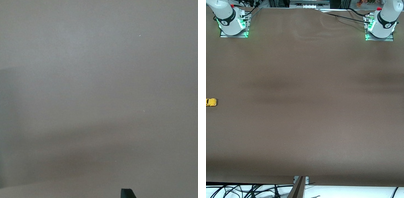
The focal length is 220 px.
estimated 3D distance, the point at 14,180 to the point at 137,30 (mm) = 533
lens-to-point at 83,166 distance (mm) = 603
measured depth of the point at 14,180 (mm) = 588
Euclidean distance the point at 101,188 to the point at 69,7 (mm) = 499
